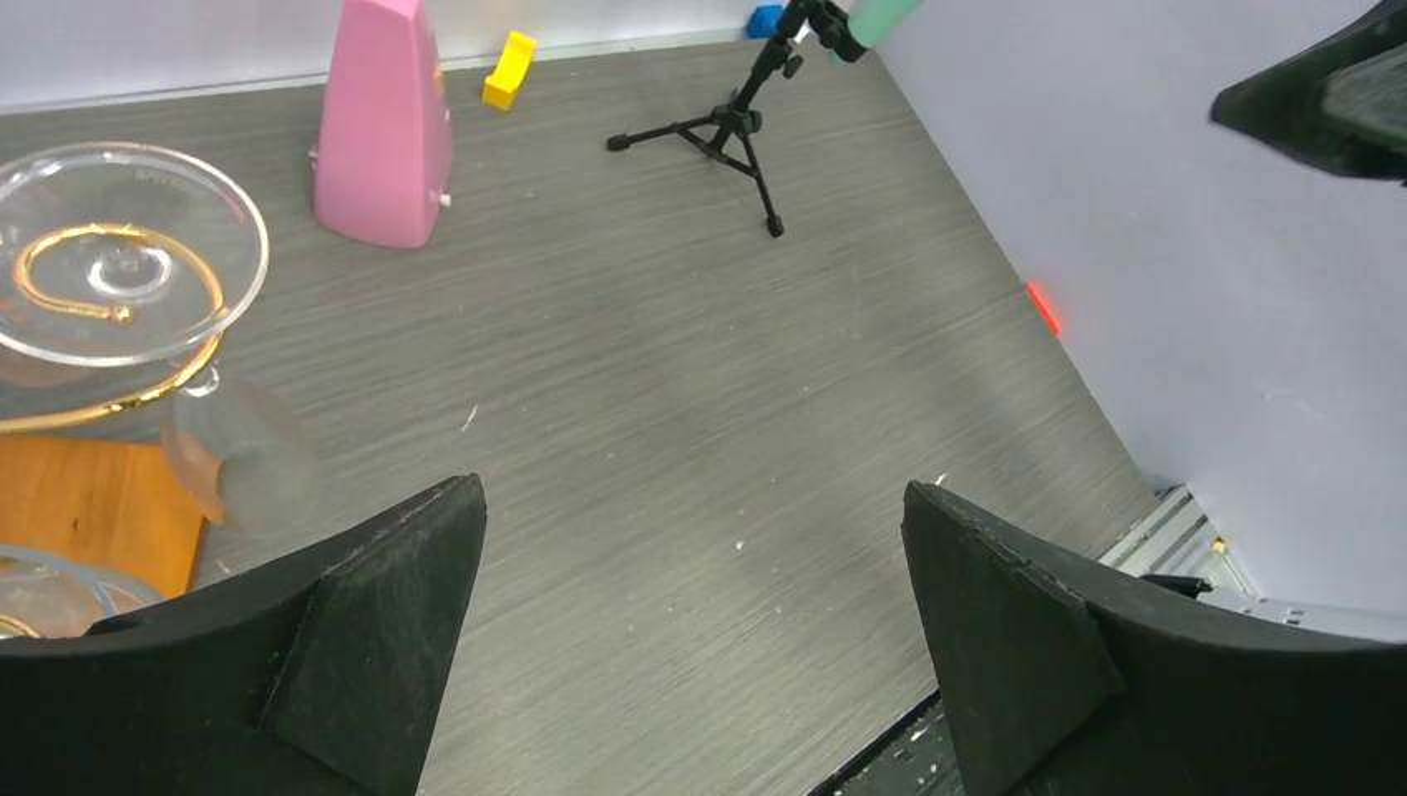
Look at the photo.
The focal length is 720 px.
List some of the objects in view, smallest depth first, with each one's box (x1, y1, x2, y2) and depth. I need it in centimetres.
wine glass: [0, 143, 315, 532]; 19.4 cm
pink metronome: [312, 0, 453, 249]; 50.5 cm
black mini tripod: [607, 0, 868, 237]; 63.7 cm
yellow plastic block: [483, 32, 536, 111]; 66.0 cm

